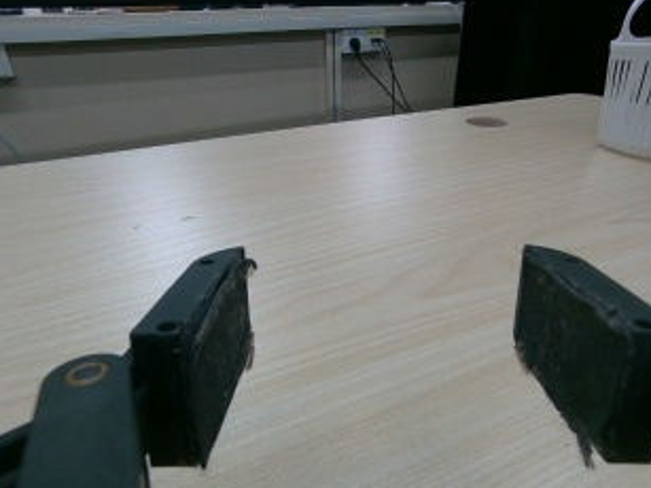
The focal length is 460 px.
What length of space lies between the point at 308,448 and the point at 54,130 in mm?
1549

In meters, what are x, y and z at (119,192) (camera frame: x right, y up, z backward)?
(-0.162, 0.041, -0.372)

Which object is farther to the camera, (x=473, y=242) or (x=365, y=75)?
(x=365, y=75)

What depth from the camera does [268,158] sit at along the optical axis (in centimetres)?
44.1

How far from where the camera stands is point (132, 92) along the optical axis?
145.2 cm

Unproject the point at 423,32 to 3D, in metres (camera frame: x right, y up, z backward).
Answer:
(0.370, 0.798, -1.719)

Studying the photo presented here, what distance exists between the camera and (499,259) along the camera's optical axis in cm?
26.6

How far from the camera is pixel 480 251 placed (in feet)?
0.901

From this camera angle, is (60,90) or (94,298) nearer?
(94,298)

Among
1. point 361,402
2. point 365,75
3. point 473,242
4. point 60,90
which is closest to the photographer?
point 361,402

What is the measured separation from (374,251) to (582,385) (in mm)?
202

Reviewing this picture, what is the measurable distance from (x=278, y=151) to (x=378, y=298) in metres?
0.264

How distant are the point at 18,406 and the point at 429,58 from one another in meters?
1.854

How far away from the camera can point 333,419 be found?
16.9 cm

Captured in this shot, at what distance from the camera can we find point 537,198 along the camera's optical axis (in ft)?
1.128

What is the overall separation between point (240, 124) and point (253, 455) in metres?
1.573

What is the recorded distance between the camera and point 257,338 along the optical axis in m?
0.210

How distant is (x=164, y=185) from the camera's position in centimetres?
38.2

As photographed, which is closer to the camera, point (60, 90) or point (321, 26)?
point (60, 90)

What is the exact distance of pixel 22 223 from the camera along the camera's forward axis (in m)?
0.323

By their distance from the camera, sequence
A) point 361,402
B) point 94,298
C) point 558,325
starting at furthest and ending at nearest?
point 94,298
point 361,402
point 558,325

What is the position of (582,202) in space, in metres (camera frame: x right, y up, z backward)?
(0.193, 0.031, -0.336)

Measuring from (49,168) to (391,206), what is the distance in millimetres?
314
